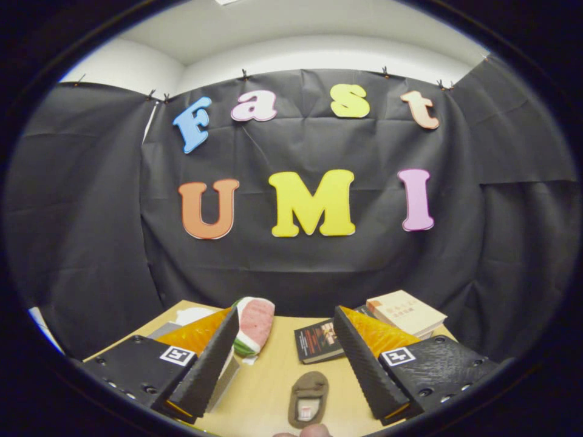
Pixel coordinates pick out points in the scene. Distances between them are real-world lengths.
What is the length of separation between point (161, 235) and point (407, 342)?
1095 millimetres

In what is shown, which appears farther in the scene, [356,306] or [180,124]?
[180,124]

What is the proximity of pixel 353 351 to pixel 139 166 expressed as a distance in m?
1.294

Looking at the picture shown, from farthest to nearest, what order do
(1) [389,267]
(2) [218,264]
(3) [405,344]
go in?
(2) [218,264] > (1) [389,267] > (3) [405,344]

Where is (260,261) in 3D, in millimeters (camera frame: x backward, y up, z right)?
(-832, -214, -137)

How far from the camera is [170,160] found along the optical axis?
91.9 cm

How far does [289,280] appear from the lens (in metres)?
0.810

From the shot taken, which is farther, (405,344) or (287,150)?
(287,150)

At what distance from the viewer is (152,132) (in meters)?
0.890

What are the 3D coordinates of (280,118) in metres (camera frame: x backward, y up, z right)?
(-0.801, 0.535, -0.051)

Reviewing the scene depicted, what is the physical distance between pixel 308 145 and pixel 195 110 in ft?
2.499

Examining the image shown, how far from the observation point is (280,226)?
2.698 ft

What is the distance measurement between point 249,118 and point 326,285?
0.964m

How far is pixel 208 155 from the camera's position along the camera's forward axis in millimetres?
883

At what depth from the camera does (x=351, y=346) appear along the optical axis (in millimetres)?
93

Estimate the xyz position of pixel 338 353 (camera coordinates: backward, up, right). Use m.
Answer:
(-0.388, -0.414, 0.124)

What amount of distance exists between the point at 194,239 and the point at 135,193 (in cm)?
50.4

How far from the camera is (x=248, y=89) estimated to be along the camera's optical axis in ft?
2.728

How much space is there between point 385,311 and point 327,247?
38.2 centimetres

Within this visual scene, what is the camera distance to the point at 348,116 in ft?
2.445

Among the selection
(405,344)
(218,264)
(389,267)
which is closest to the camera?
(405,344)

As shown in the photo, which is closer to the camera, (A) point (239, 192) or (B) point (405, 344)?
(B) point (405, 344)

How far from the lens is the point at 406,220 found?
732 millimetres
